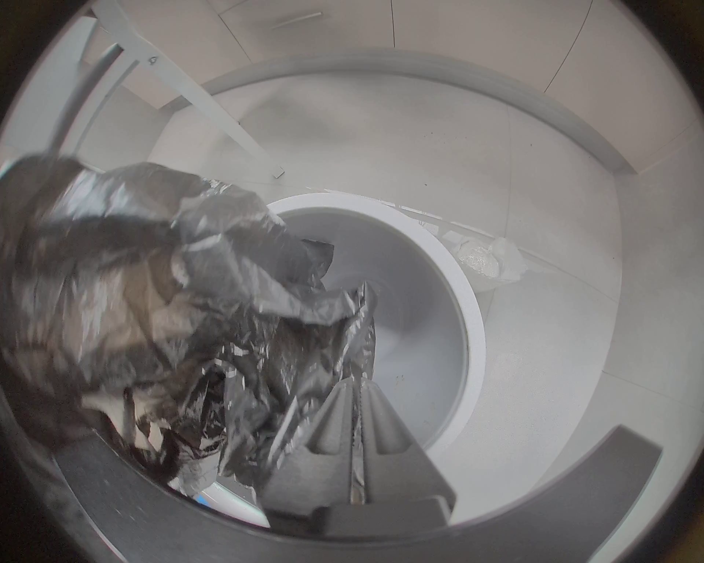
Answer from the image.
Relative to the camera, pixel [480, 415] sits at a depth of 0.301 meters.
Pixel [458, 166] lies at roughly 0.330 meters from the camera.
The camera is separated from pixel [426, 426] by 0.112 meters.
